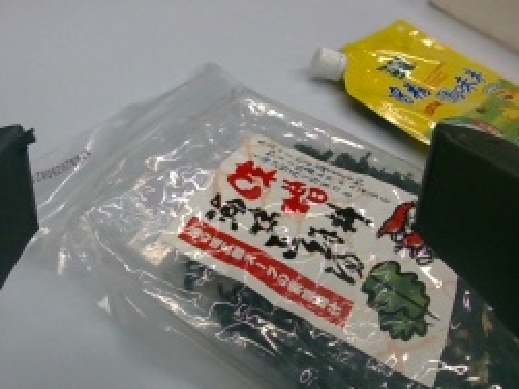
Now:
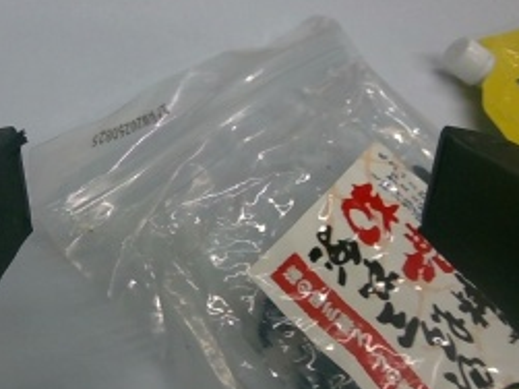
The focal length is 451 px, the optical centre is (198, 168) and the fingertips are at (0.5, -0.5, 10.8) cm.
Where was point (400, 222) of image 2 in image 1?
[278, 180]
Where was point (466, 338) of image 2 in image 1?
[338, 241]
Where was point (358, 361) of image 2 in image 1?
[253, 275]
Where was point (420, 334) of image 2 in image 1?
[301, 247]
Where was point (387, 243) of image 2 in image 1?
[268, 195]
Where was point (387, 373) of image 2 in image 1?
[278, 278]
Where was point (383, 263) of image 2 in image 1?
[265, 208]
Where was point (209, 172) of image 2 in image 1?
[121, 184]
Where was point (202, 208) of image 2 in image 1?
[118, 207]
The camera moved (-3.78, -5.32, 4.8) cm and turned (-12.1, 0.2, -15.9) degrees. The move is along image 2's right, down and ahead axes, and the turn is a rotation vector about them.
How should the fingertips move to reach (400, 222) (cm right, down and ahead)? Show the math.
Same point in image 1: (278, 180)
Lens distortion: small
Without the rotation = (278, 180) rotated by (12.1, -0.2, 15.9) degrees = (284, 107)
Shift in x = 284 − 400 = -116 px
Pixels from centre = 284 − 198 = 86 px
Depth = (focal length × move right − pixels from centre × move ahead) / shift = (451 × (-3.78) − 86 × 4.8) / (-116) = (-1704.78 − 412.8) / (-116) = -2117.58 / (-116) = 18.3 cm
Right of the camera = (x − centre x) × depth / focal length = (400 − 198) × 18.3 / 451 = 8.2 cm
Down from the camera = (y − centre y) × depth / focal length = (222 − 168) × 18.3 / 451 = 2.2 cm
From the fingertips = (right, down, depth) − fingertips = (8.2, 2.2, 18.3) − (0.5, -0.5, 10.8) = (7.7, 2.7, 7.5) cm
Between the fingers? no
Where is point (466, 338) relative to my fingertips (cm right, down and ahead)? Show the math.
Same point in image 1: (338, 241)
Lens distortion: small
Without the rotation = (338, 241) rotated by (12.1, -0.2, 15.9) degrees = (322, 181)
Shift in y = 181 − 338 = -157 px
Pixels from centre = 181 − 168 = 13 px
Depth = (focal length × move down − pixels from centre × move ahead) / shift = (451 × (-5.32) − 13 × 4.8) / (-157) = (-2399.32 − 62.4) / (-157) = -2461.72 / (-157) = 15.7 cm
Right of the camera = (x − centre x) × depth / focal length = (466 − 198) × 15.7 / 451 = 9.3 cm
Down from the camera = (y − centre y) × depth / focal length = (338 − 168) × 15.7 / 451 = 5.9 cm
From the fingertips = (right, down, depth) − fingertips = (9.3, 5.9, 15.7) − (0.5, -0.5, 10.8) = (8.8, 6.4, 4.9) cm
Between the fingers? no
